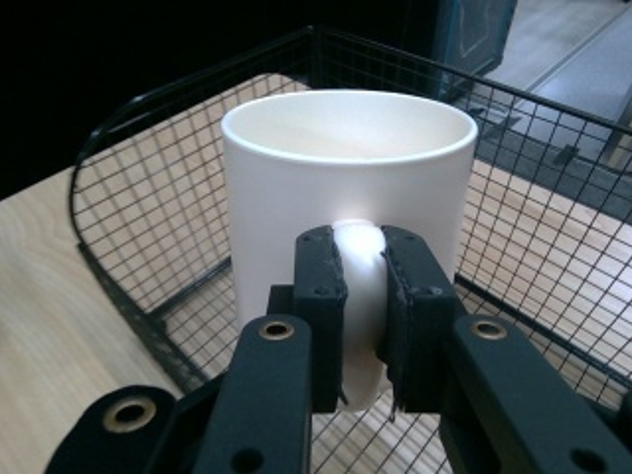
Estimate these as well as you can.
From this vantage point, how far off is the spot at (528, 72)? I need it in millimeters.
1741 mm
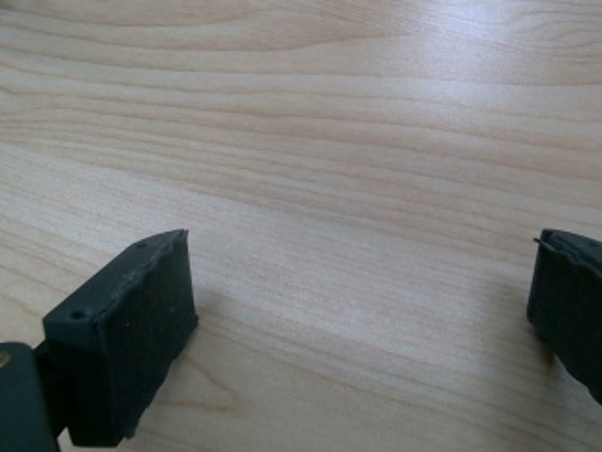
From this vantage point, how far off is the spot at (290, 366)? I need it in millimeters.
96 mm
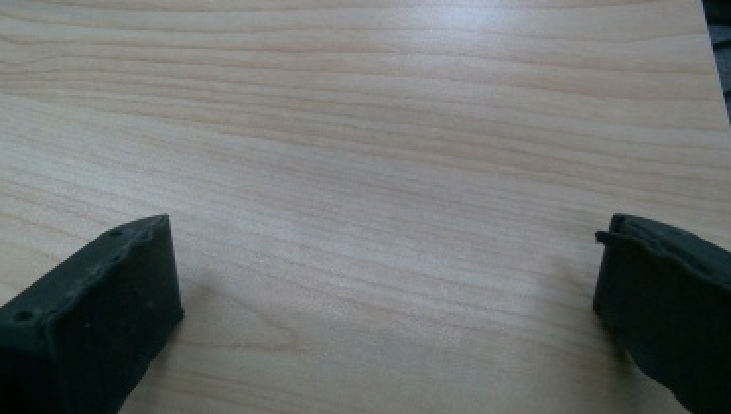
From this vantage point, how far off is the spot at (38, 103)? I need it in millimeters.
119 mm
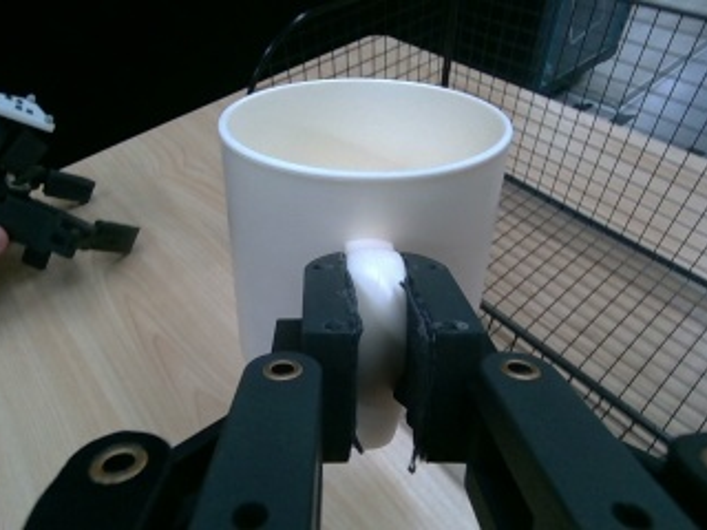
From this vantage point, how far off is the spot at (71, 297)? I need it in millimeters.
365 mm
